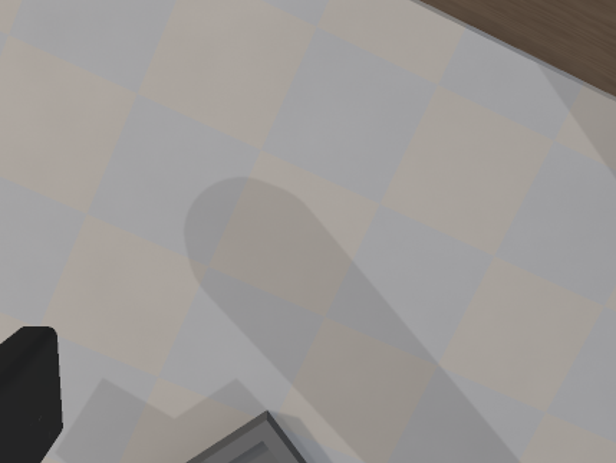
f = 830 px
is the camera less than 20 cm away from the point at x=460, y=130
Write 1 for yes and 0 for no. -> 0
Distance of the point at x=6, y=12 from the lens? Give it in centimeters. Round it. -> About 35 cm from the camera.
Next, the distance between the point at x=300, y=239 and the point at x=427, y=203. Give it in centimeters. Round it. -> Approximately 6 cm.
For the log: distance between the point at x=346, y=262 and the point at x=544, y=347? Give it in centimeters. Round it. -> That's roughly 10 cm.
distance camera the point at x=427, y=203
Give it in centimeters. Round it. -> The depth is 37 cm.
